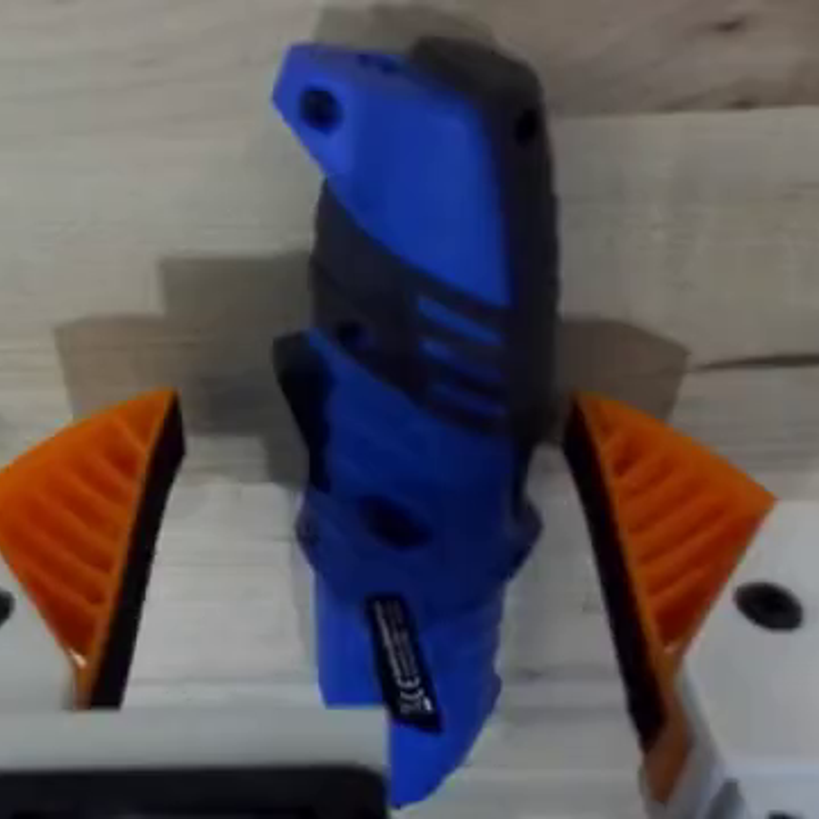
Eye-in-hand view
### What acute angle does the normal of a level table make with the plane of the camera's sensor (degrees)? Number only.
55

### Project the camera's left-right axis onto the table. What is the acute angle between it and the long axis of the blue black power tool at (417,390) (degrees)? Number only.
87

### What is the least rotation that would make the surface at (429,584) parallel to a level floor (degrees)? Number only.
9

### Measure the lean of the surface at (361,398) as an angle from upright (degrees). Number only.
69

